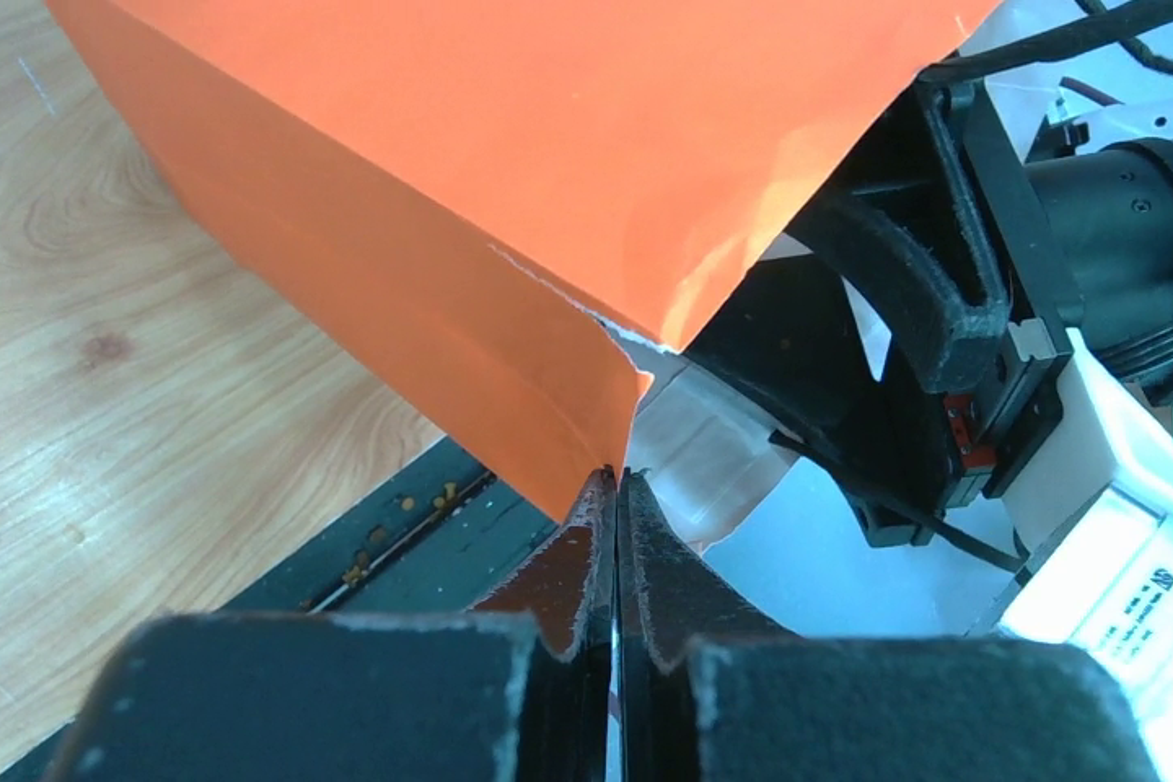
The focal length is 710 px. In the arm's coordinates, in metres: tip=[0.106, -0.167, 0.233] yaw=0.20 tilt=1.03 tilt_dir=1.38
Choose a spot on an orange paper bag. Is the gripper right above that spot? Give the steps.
Orange paper bag: at (497, 175)
Where the gripper would land: (366, 441)
Error right in the image: about -0.036 m, after correcting for the viewing angle (in raw pixels, the point is right of the landing spot)
Error up in the image: about 0.053 m
Image right, in the arm's axes = (cos(yaw), sin(yaw)) = (cos(0.20), sin(0.20)) = (0.980, 0.199)
Image up, in the arm's axes = (-sin(yaw), cos(yaw)) = (-0.199, 0.980)
Move = error right * image right + error up * image up = -0.036 * (0.980, 0.199) + 0.053 * (-0.199, 0.980) = (-0.046, 0.045) m
New position = tip + move = (0.106, -0.167) + (-0.046, 0.045) = (0.060, -0.122) m
Distance to move = sqrt((-0.046)^2 + 0.045^2) = 0.064 m
Lined up (within 0.02 m)? 0.064 >= 0.02, so no
